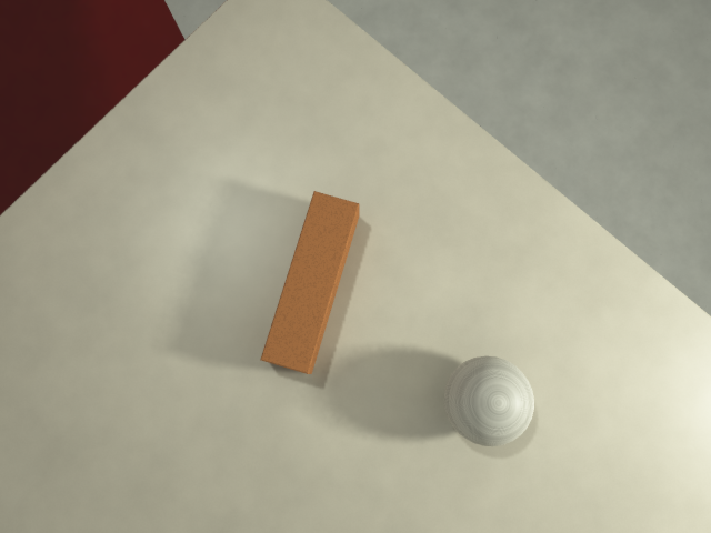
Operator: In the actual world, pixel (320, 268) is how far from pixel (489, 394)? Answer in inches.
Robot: around 5.2 in
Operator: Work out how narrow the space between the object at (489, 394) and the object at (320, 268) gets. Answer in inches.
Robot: around 3.5 in
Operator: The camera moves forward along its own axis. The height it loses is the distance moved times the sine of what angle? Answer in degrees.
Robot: around 80°
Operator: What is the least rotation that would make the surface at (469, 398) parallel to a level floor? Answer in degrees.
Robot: around 37°
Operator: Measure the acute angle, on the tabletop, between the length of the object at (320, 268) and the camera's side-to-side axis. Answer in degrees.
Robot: around 74°
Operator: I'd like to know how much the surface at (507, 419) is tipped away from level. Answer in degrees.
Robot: around 23°
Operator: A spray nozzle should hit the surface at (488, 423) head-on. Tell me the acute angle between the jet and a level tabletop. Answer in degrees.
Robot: around 60°
